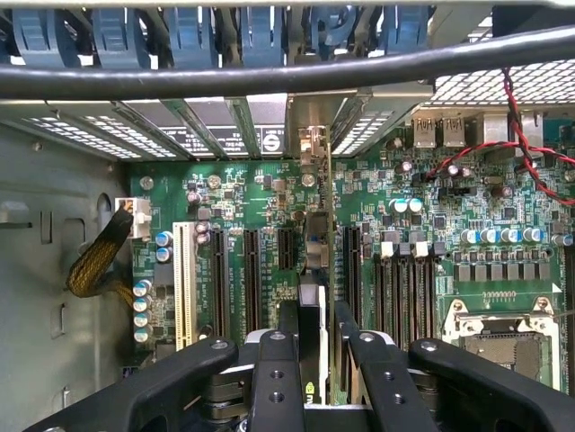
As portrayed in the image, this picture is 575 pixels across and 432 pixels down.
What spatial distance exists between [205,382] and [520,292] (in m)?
0.216

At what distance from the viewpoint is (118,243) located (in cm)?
15.8

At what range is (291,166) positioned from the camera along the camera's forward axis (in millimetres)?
224

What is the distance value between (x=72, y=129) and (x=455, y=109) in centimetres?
18.6

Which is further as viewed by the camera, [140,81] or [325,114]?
[325,114]

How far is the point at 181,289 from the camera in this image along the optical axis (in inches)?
8.31

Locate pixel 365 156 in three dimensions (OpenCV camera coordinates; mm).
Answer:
(50, -41, 225)

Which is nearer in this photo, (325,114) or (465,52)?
(465,52)

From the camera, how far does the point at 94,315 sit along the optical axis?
0.627 feet

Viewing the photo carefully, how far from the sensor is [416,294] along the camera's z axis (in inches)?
8.71

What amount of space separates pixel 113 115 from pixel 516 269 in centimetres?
23.8

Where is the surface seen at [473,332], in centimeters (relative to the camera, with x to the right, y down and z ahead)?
(11.8, 7.1, 22.1)

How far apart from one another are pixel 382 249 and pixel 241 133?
105 mm

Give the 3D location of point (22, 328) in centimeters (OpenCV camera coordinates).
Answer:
(-10.4, 4.2, 13.8)

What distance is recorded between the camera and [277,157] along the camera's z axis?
0.221 m

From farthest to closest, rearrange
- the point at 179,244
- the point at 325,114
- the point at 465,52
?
the point at 179,244 → the point at 325,114 → the point at 465,52

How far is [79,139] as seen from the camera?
6.13 inches

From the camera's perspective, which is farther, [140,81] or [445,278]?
[445,278]

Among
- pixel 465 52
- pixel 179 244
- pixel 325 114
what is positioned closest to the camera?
pixel 465 52

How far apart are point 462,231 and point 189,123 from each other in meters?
0.179

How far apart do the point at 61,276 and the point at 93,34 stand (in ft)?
0.379

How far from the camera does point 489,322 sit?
22.4cm

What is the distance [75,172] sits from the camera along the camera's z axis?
17.5 cm
